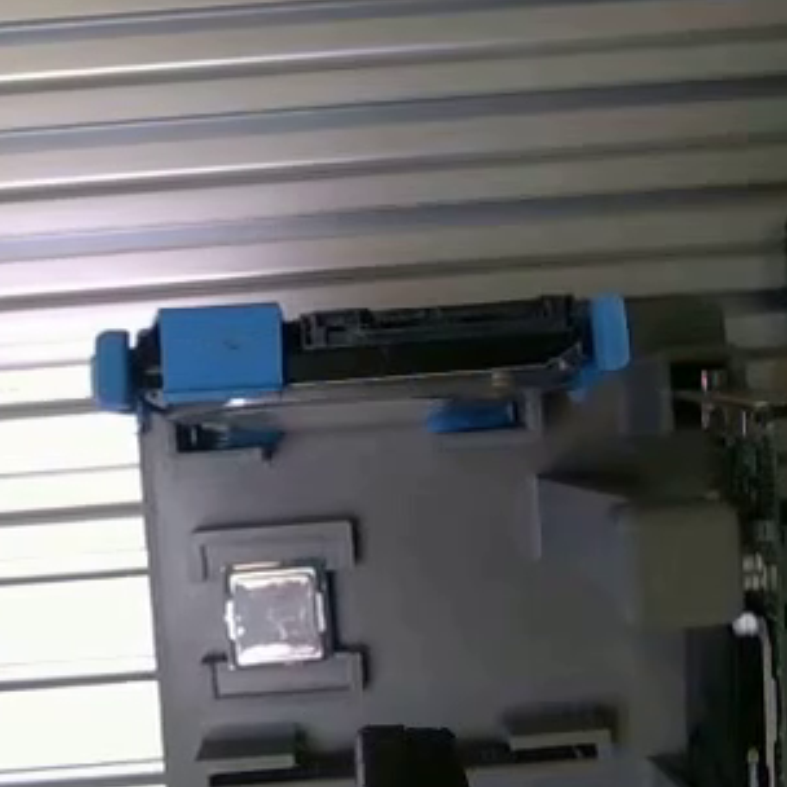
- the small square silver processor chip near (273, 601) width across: 1.4 inches.
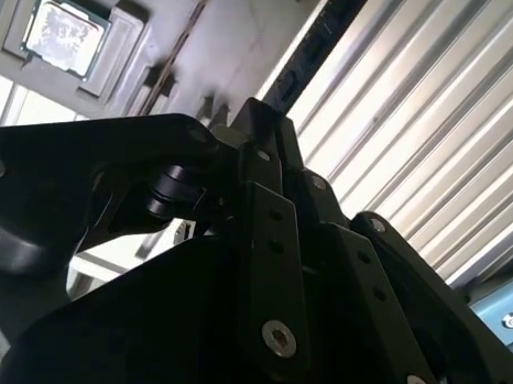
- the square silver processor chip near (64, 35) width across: 1.4 inches.
